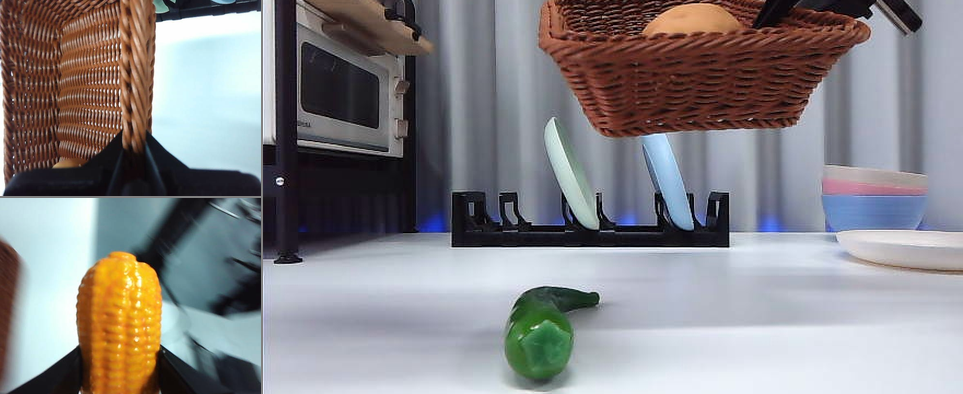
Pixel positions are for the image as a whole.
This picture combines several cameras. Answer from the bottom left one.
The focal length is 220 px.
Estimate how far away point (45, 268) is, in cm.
49.0
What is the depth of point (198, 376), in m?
0.092
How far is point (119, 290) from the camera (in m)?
0.103
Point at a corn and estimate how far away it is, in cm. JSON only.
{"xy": [119, 336], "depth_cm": 10.4}
